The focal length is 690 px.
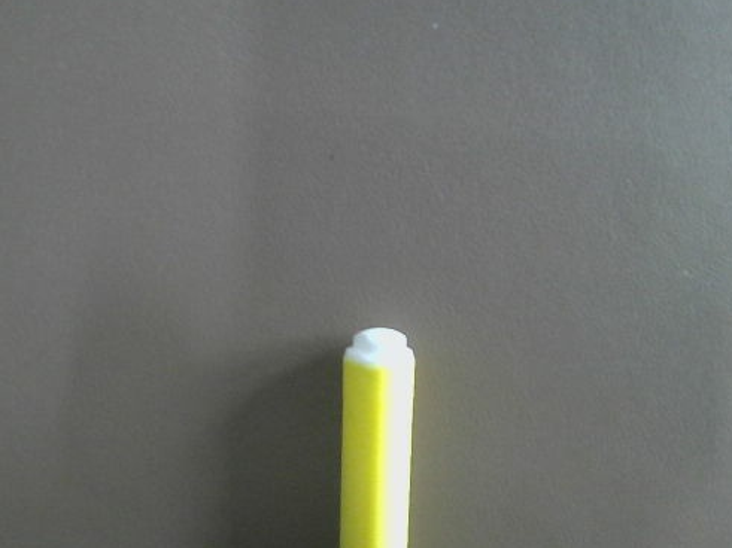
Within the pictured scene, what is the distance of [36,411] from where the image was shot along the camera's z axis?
0.158 metres

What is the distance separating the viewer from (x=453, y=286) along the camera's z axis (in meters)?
0.165

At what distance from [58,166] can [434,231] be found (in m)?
0.088

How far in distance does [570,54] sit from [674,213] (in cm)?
4.5

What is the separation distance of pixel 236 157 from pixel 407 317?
0.180 ft

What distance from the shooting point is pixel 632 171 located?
0.545 ft

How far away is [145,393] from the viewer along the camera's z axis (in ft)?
0.525

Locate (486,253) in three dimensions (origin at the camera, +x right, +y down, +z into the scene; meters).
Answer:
(0.028, -0.005, 0.165)

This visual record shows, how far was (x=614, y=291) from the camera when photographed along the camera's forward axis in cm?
16.9

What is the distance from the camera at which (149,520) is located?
16.3 cm

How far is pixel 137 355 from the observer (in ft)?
0.522

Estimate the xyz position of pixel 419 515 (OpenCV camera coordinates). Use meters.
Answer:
(0.013, 0.059, 0.169)

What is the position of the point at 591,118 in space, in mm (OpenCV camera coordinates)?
(52, -36, 164)

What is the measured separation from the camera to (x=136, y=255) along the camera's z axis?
15.7 cm

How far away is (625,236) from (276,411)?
0.304 feet

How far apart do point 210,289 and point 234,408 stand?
0.029 meters

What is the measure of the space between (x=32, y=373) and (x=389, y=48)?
11.2 cm

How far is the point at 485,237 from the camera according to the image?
16.4 cm
